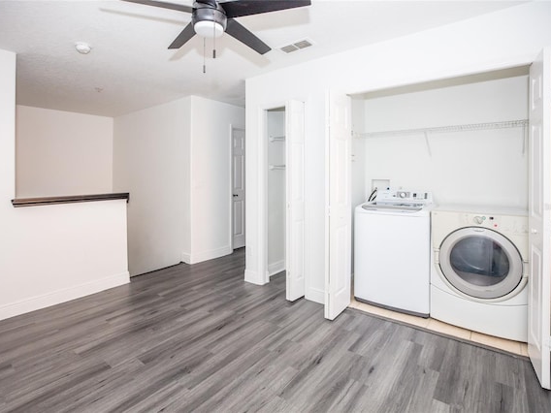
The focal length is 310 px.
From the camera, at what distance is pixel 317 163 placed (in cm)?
324

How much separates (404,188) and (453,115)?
2.90 ft

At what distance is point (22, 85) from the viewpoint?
393 centimetres

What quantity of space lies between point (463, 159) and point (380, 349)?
2092 mm

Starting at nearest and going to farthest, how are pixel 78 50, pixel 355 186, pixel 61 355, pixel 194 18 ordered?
1. pixel 194 18
2. pixel 61 355
3. pixel 78 50
4. pixel 355 186

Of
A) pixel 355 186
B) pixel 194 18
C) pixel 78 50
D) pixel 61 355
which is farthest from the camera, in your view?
pixel 355 186

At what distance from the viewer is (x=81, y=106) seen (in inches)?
201

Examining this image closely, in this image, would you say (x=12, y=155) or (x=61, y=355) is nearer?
(x=61, y=355)

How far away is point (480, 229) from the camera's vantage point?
2.54 meters

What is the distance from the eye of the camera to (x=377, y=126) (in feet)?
12.5

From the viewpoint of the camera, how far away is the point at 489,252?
254cm

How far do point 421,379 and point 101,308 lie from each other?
289 cm

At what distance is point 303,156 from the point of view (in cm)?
330

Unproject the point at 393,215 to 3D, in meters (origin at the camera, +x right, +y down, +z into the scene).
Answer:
(1.08, 0.08, 2.90)

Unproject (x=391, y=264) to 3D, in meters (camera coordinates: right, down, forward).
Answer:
(1.08, 0.54, 2.94)

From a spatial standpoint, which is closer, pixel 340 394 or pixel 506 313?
pixel 340 394

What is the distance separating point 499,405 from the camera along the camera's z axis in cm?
181

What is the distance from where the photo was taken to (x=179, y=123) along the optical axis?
4811 millimetres

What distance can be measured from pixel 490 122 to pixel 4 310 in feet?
16.2

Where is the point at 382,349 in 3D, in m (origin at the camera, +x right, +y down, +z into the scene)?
(0.81, 1.08, 2.38)

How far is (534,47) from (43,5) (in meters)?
3.41

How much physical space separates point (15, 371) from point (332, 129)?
118 inches

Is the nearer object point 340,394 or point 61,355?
point 340,394
